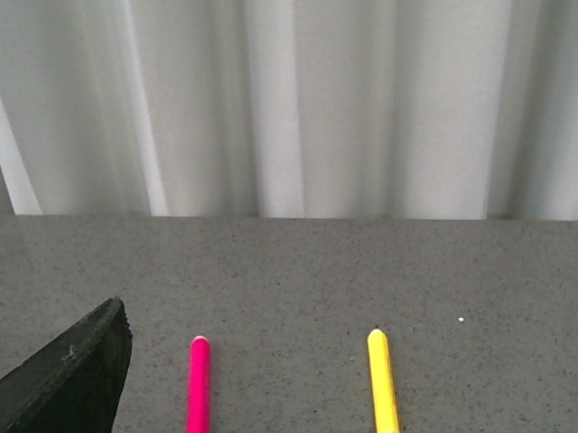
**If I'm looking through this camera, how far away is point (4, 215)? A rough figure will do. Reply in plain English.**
The camera depth at point (4, 215) is 60 cm.

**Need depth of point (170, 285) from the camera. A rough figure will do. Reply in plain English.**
Point (170, 285) lies at roughly 49 cm from the camera.

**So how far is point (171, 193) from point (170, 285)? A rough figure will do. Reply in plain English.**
Measured point to point, point (171, 193) and point (170, 285) are 14 cm apart.

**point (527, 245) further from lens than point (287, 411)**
yes

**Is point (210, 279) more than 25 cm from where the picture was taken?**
yes

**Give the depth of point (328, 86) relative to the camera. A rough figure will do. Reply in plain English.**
Seen from the camera, point (328, 86) lies at a depth of 51 cm.

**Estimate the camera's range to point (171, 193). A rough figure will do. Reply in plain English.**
From the lens, point (171, 193) is about 58 cm away.

